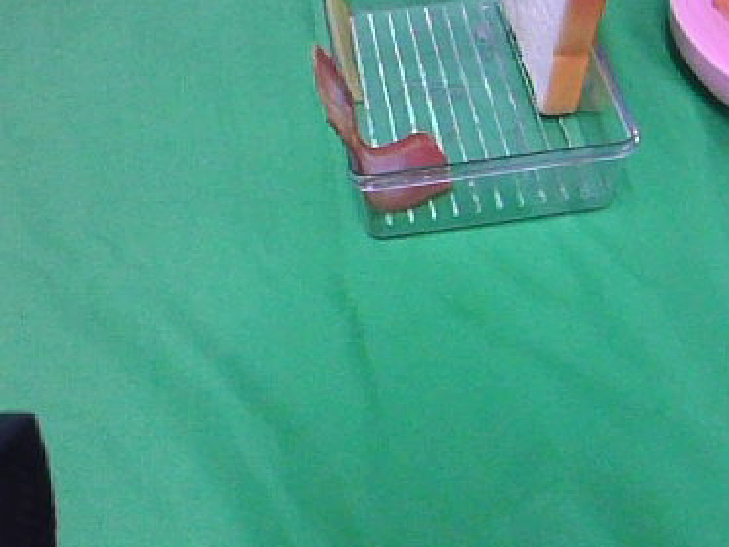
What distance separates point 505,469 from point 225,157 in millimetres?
221

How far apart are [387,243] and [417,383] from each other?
3.12 inches

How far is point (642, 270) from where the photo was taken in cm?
44.5

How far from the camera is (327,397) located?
416 mm

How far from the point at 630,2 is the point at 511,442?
30.2 centimetres

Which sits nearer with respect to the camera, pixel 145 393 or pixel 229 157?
pixel 145 393

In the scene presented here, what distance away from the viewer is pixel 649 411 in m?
0.402

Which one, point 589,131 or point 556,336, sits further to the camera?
point 589,131

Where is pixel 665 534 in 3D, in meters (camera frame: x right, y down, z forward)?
(0.116, 0.100, 0.370)

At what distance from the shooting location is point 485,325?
17.01 inches

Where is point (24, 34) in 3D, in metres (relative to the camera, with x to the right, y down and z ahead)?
(-0.197, -0.140, 0.574)

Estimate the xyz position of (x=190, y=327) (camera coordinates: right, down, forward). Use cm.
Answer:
(-7.8, 2.4, 44.3)

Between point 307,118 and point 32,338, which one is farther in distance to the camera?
point 307,118

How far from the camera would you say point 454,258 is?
17.93 inches

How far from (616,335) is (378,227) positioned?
123mm

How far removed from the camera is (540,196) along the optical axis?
460 mm

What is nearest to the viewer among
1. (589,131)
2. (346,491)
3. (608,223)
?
(346,491)

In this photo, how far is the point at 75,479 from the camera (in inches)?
15.84

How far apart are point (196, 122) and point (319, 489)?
0.734ft

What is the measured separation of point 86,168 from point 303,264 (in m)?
0.132

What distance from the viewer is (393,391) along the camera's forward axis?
416mm

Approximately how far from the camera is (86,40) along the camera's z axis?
1.865ft

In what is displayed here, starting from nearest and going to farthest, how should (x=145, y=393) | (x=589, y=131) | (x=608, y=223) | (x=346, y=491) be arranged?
(x=346, y=491)
(x=145, y=393)
(x=608, y=223)
(x=589, y=131)
